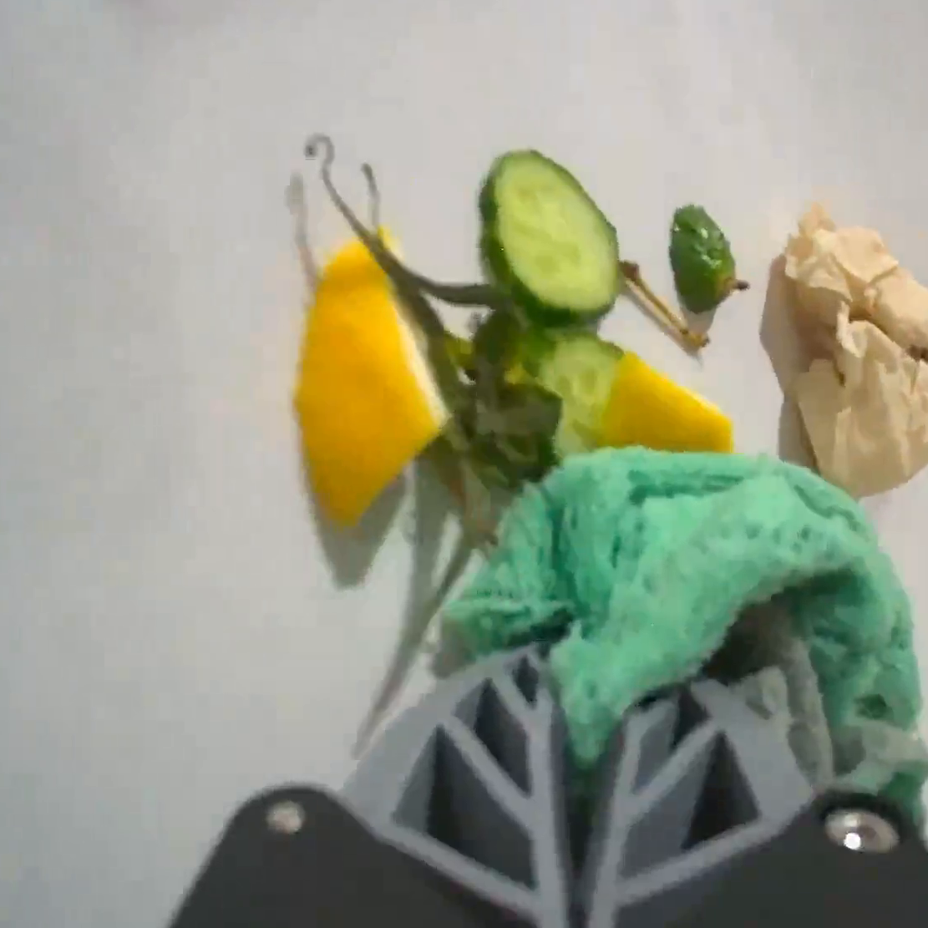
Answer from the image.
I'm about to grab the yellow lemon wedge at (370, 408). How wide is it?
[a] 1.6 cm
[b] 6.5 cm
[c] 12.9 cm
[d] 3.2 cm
a
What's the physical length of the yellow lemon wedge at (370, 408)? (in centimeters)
2.6 cm
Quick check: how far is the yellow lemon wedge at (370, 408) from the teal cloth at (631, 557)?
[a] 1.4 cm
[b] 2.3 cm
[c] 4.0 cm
c
